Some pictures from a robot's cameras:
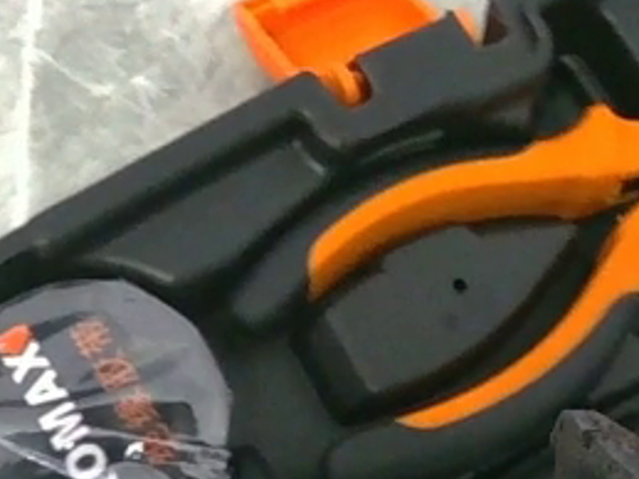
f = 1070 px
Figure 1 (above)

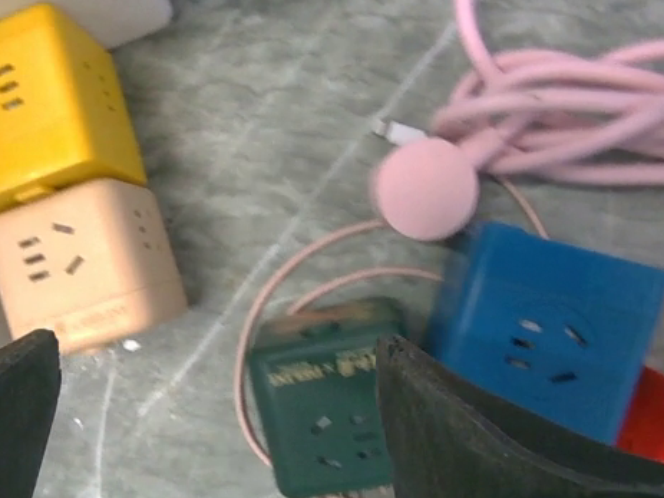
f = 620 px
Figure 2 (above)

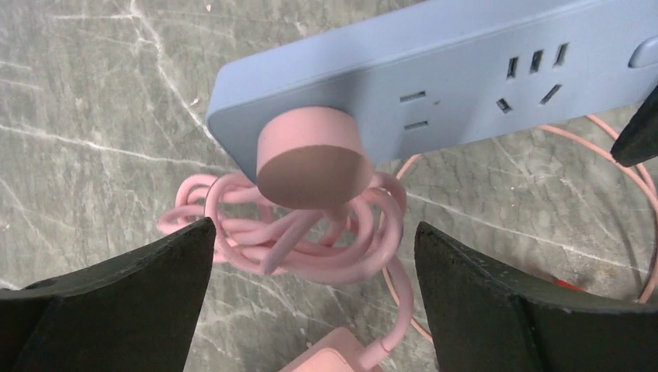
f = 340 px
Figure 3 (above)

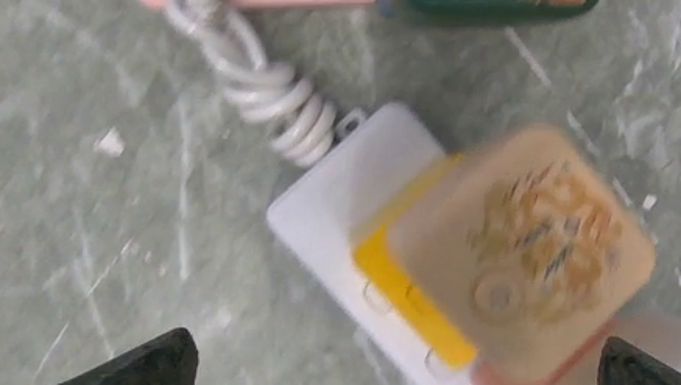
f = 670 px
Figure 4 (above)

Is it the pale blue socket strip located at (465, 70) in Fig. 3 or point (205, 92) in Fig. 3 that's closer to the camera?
The pale blue socket strip located at (465, 70) in Fig. 3.
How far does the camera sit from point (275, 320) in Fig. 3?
About 24.6 centimetres.
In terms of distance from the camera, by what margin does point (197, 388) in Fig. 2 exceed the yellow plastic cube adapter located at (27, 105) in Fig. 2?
About 7.2 centimetres.
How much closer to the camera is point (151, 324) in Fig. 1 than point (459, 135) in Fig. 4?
12.9 centimetres.
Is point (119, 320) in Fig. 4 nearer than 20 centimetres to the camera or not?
No.
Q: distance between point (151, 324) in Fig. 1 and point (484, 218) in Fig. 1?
About 7.1 centimetres.
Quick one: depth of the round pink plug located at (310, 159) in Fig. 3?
About 9.6 centimetres.
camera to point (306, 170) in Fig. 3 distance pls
About 10.0 centimetres.
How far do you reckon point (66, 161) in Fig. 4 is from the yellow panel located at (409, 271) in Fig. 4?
About 20.4 centimetres.
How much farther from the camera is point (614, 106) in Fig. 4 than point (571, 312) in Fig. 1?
11.8 centimetres.
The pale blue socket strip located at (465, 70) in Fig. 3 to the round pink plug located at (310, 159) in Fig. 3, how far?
About 5.0 centimetres.
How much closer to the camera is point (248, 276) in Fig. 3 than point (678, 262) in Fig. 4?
7.1 centimetres.
